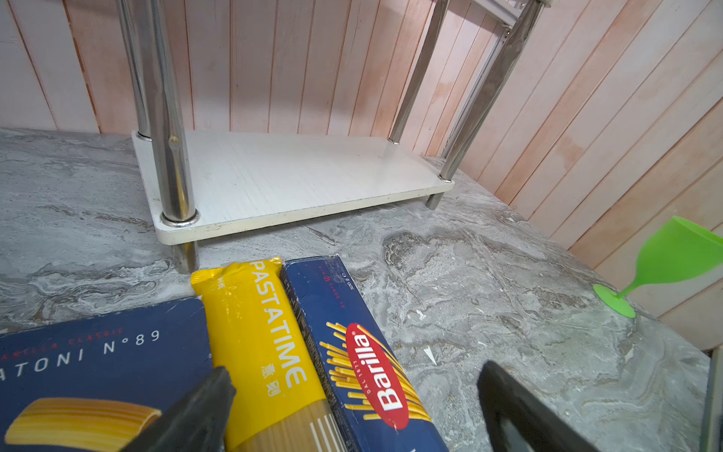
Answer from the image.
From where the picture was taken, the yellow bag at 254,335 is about 0.211 m away.
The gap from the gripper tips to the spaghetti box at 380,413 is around 0.123 m.
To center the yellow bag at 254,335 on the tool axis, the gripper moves 0.081 m left and 0.077 m down.
